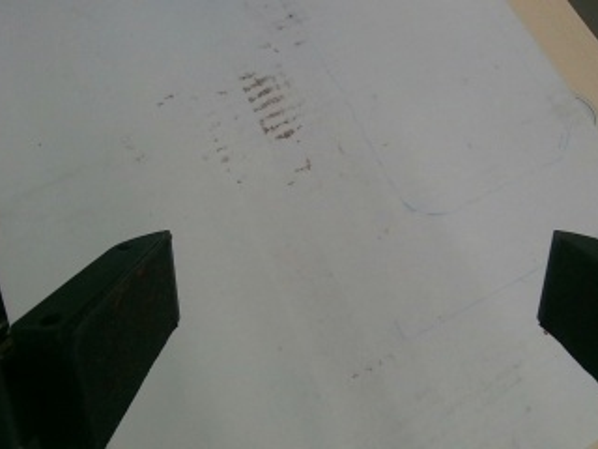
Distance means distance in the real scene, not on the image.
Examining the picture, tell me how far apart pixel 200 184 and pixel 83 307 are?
0.272 m

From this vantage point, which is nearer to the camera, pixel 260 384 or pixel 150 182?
pixel 260 384

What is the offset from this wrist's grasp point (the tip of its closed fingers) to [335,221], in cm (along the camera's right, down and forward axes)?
(1.5, -0.9, 21.1)

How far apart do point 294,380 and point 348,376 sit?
0.039 metres

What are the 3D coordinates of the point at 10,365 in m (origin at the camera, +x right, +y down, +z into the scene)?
(-0.041, 0.020, 0.059)

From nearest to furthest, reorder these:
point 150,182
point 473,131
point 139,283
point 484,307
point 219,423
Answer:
point 139,283 → point 219,423 → point 484,307 → point 150,182 → point 473,131

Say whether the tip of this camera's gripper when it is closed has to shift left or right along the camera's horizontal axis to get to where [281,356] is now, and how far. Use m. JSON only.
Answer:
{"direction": "left", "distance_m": 0.027}

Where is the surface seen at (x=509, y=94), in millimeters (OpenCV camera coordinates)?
(194, -120, 364)

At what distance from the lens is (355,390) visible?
11.32 inches

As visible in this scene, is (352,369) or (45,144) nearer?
(352,369)

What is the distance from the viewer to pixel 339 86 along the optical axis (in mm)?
359

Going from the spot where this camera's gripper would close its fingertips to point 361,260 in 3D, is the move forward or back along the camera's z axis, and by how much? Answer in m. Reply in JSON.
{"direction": "forward", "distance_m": 0.203}

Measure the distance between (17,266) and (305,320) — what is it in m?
0.215

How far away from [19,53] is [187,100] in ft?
0.494

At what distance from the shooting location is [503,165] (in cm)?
34.3

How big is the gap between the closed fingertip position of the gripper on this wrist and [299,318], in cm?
20.0

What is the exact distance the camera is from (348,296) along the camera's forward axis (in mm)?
306

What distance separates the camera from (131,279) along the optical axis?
0.075 m

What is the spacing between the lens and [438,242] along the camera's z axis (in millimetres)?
321

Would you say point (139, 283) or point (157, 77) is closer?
point (139, 283)

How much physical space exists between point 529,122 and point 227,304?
12.08 inches

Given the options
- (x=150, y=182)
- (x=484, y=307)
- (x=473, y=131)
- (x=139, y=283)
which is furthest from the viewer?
(x=473, y=131)

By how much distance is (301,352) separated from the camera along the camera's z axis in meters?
0.294

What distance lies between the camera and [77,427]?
0.063 m

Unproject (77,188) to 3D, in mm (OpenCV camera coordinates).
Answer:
(-173, -29, 325)

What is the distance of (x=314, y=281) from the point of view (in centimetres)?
30.9
